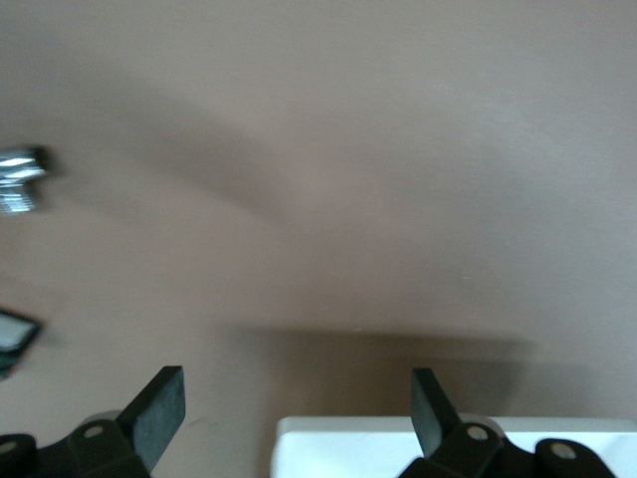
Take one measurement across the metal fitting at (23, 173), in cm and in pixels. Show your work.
True span ≈ 4.0 cm
Edges: (23, 148), (23, 212)
Apparent span = 212 − 148 = 64 px
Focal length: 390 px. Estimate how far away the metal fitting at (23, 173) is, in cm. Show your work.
Distance from the camera = focal length × true span / apparent span = 390 × 4.0 / 64 = 24.4 cm
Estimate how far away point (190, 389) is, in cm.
34.3
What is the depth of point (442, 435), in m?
0.114
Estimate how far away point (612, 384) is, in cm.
37.2
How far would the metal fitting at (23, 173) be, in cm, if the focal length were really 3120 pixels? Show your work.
Distance from the camera = focal length × true span / apparent span = 3120 × 4.0 / 64 = 195.0 cm
